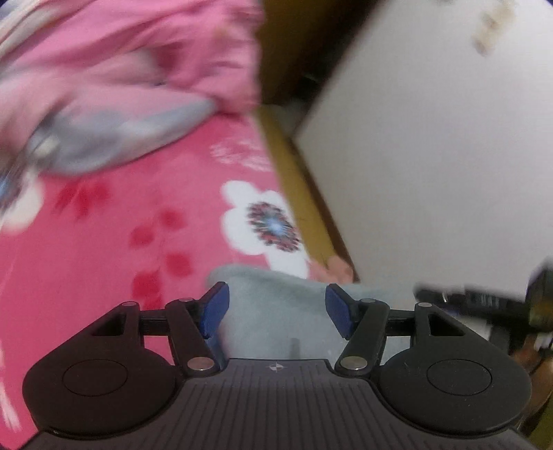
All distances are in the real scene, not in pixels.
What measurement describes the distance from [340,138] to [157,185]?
1.254 metres

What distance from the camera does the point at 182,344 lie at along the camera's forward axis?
6.9 cm

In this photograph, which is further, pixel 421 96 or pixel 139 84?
pixel 421 96

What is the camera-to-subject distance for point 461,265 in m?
0.791

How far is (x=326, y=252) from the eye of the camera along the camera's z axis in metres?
1.250

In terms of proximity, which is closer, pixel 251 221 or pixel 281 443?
pixel 281 443

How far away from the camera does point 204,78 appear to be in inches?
24.22

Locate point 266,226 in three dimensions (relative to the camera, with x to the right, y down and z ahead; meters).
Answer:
(-0.024, -0.008, 0.464)

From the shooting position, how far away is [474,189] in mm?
752

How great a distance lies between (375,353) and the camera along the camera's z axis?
2.56 inches

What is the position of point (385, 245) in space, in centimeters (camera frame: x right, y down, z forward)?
(49.2, 6.7, 113.2)

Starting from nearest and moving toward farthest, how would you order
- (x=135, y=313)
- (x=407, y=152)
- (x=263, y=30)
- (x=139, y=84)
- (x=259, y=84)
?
1. (x=135, y=313)
2. (x=139, y=84)
3. (x=407, y=152)
4. (x=263, y=30)
5. (x=259, y=84)

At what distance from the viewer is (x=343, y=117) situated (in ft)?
4.621

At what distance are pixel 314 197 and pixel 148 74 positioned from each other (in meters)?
1.148

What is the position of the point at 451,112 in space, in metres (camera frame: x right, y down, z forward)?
(0.714, -0.492, 0.813)

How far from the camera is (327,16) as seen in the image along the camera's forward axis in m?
1.532

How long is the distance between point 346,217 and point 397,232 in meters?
0.350

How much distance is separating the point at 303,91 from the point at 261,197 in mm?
2226

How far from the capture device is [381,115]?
45.45 inches

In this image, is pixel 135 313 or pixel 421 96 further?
pixel 421 96

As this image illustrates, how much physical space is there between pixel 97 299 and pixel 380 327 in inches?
13.00

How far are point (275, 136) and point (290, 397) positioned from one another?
1896 mm

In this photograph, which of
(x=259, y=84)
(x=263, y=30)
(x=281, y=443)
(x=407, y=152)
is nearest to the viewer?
(x=281, y=443)
